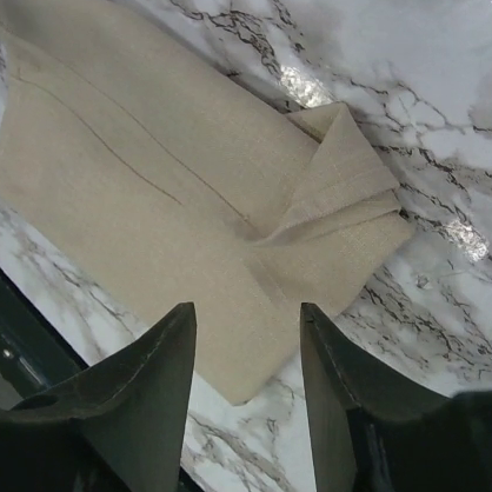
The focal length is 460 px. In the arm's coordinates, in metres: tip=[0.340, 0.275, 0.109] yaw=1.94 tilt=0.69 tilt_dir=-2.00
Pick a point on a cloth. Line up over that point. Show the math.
Cloth: at (185, 192)
Where the gripper would land: (339, 237)
Gap right in the picture ≈ -0.093 m
Gap up in the picture ≈ 0.008 m
Picture right, in the arm's axes = (cos(yaw), sin(yaw)) = (cos(1.94), sin(1.94)) = (-0.361, 0.933)
Picture up, in the arm's axes = (-sin(yaw), cos(yaw)) = (-0.933, -0.361)
Move = gap right × picture right + gap up × picture up = -0.093 × (-0.361, 0.933) + 0.008 × (-0.933, -0.361) = (0.026, -0.090) m
Goal = tip + move = (0.340, 0.275) + (0.026, -0.090) = (0.366, 0.185) m
Distance to move = √(0.026² + (-0.090)²) = 0.094 m
Already lined up (within 0.02 m)? 0.094 ≥ 0.02, so no
